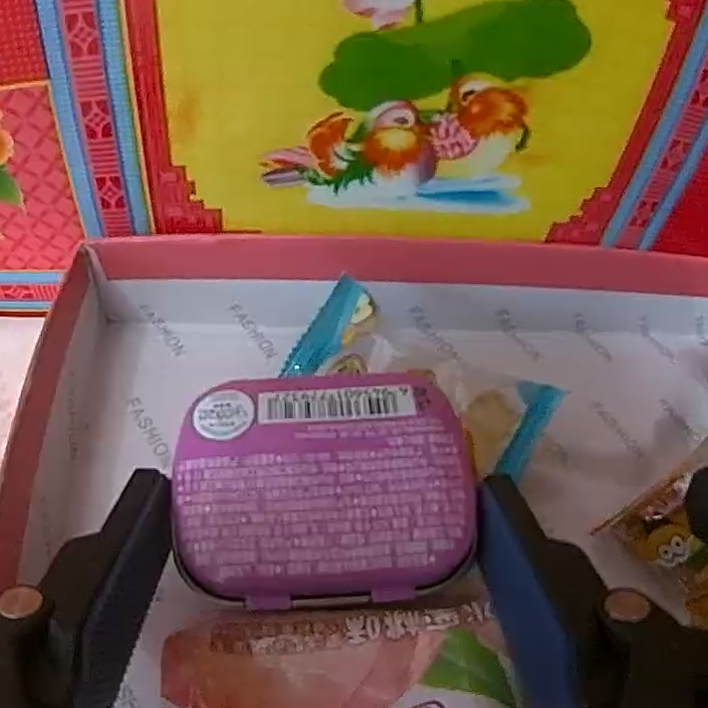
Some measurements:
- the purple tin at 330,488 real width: 6 centimetres.
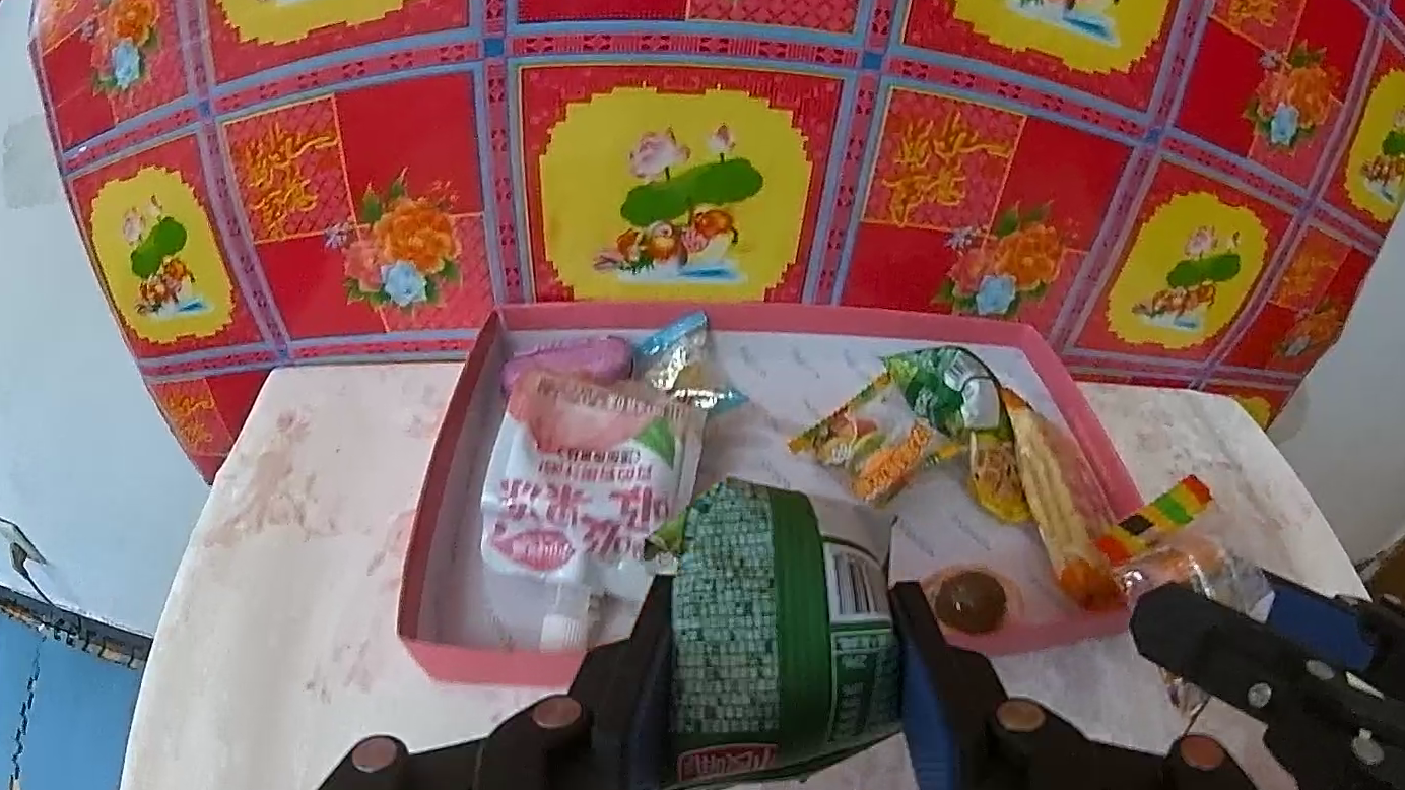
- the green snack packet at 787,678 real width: 4 centimetres.
